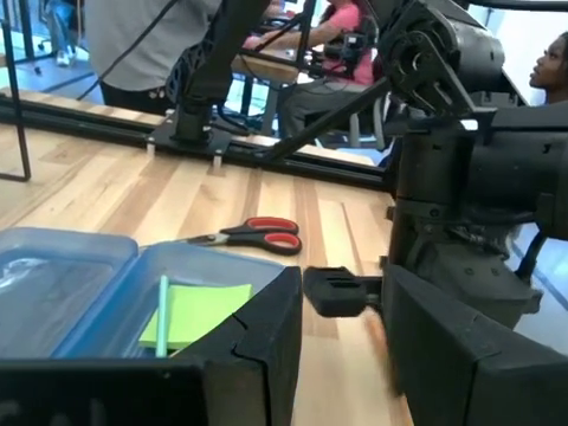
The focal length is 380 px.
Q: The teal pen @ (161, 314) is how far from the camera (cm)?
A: 30.3
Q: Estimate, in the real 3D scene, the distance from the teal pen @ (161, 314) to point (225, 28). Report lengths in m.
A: 0.378
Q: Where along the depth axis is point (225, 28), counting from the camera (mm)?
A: 505
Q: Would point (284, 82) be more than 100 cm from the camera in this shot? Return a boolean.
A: true
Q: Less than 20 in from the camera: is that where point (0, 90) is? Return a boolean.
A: false
